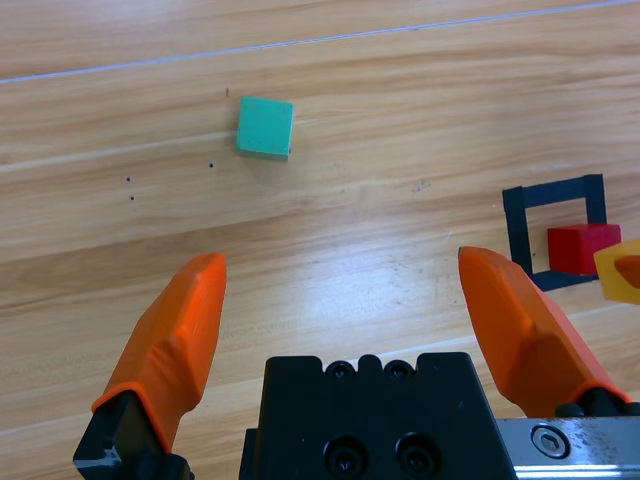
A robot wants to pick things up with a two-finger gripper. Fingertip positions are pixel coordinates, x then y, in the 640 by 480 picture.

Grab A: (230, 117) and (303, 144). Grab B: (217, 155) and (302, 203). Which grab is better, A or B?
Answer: A

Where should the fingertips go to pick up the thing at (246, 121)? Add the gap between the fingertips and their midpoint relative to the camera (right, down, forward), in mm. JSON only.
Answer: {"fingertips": [[229, 129], [304, 138]], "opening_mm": 62, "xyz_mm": [-43, -90, 326]}

